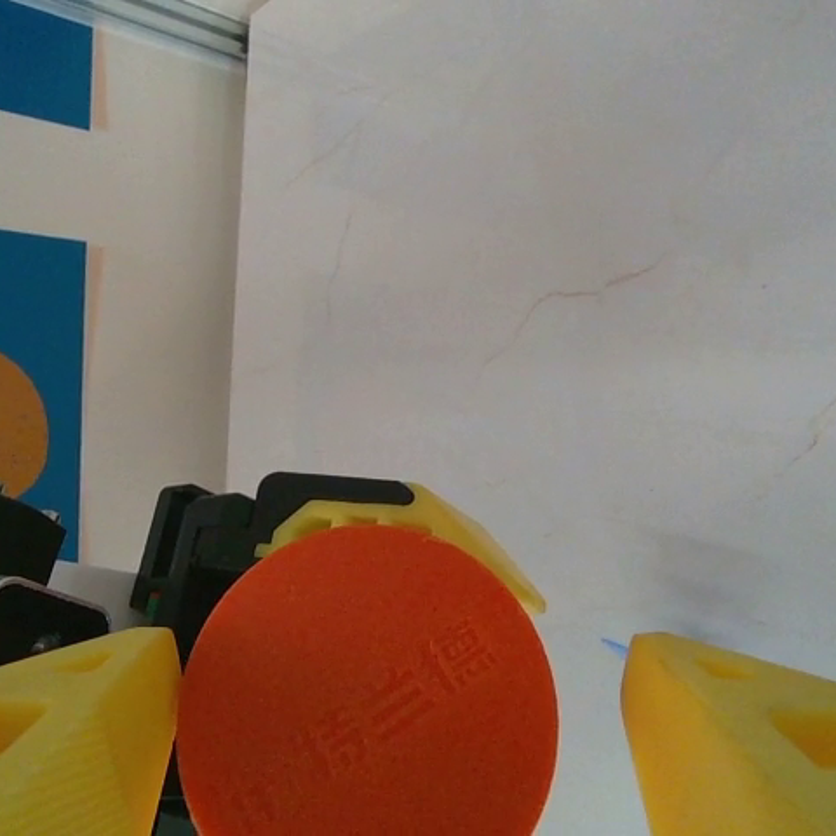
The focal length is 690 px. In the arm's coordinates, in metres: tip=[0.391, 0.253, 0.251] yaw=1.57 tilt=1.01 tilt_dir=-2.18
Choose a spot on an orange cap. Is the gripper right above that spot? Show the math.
Orange cap: at (370, 687)
Spot straight below the gripper: (401, 662)
Gap right in the image ≈ 0.004 m
Gap up in the image ≈ 0.000 m
Image right, in the arm's axes = (cos(yaw), sin(yaw)) = (cos(1.57), sin(1.57)) = (0.001, 1.000)
Image up, in the arm's axes = (-sin(yaw), cos(yaw)) = (-1.000, 0.001)
Move = gap right · image right + gap up · image up = 0.004 · (0.001, 1.000) + 0.000 · (-1.000, 0.001) = (0.000, 0.004) m
Goal = tip + move = (0.391, 0.253) + (0.000, 0.004) = (0.391, 0.257) m
Length of the move = √(0.000² + 0.004²) = 0.004 m
Lined up (within 0.02 m)? 0.004 < 0.02, so yes
